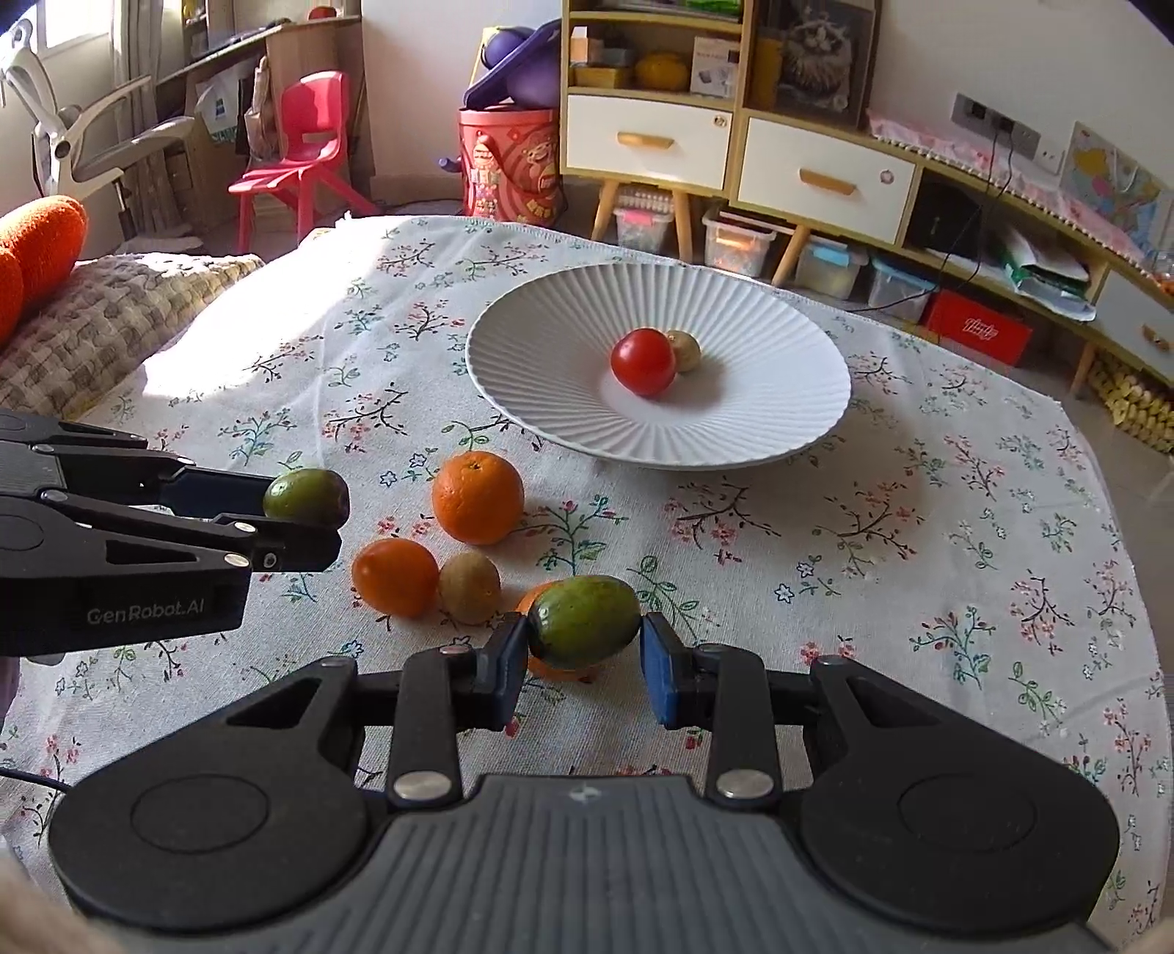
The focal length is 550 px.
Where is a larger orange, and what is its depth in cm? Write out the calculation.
Position in the image: (478, 494)
Opposite edges: (431, 498), (524, 498)
Span in pixels = 524 - 431 = 93 px
True span ≈ 4.0 cm
Depth = focal length * true span / span in pixels = 550 * 4.0 / 93 = 23.7 cm
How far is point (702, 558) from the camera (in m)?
0.243
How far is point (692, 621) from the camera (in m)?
0.221
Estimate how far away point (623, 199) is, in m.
1.149
